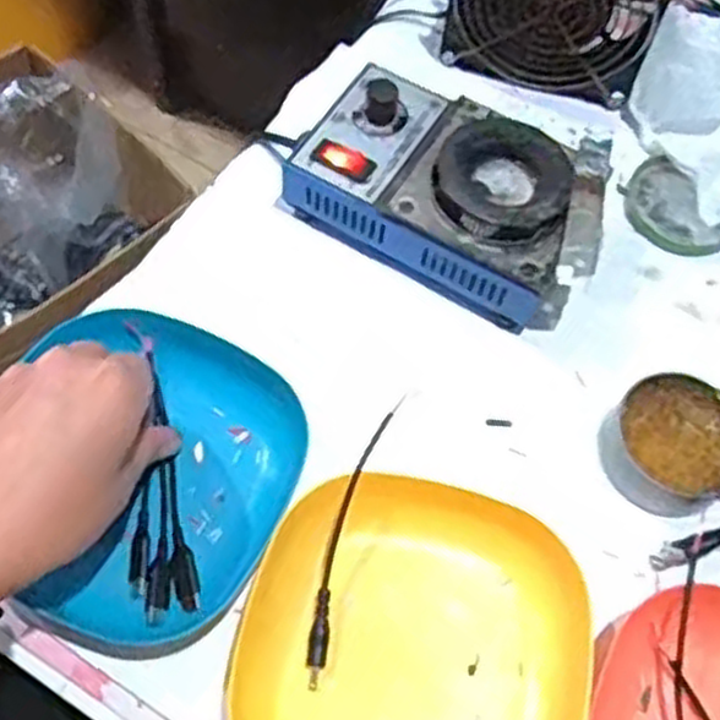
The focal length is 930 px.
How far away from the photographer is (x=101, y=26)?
1218 millimetres

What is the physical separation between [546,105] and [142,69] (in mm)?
854

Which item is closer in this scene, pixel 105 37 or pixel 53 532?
pixel 53 532

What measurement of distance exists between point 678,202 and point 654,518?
194 mm

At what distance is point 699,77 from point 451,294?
21.8cm

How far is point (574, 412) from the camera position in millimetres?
471

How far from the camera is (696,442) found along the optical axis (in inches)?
17.65

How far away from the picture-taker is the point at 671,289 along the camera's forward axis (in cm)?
50.4

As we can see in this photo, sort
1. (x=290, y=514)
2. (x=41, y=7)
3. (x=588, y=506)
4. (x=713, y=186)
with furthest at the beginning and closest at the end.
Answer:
(x=41, y=7), (x=713, y=186), (x=588, y=506), (x=290, y=514)

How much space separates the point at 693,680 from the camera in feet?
1.344

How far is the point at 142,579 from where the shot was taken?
40.9 centimetres

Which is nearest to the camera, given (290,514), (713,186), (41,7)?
(290,514)

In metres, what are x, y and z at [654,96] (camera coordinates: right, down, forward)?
(0.177, -0.159, 0.553)

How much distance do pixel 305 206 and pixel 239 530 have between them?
17.1 cm

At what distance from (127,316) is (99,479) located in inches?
4.40

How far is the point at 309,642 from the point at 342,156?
240mm

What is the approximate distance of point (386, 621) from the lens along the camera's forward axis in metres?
0.413

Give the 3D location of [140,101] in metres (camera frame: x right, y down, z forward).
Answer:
(-0.285, -0.336, 1.198)

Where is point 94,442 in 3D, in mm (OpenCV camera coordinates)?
(-102, 32, 361)

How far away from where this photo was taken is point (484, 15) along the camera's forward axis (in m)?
0.531

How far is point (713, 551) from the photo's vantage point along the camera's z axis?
436 millimetres

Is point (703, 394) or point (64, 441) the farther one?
point (703, 394)

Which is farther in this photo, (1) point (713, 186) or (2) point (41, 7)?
(2) point (41, 7)
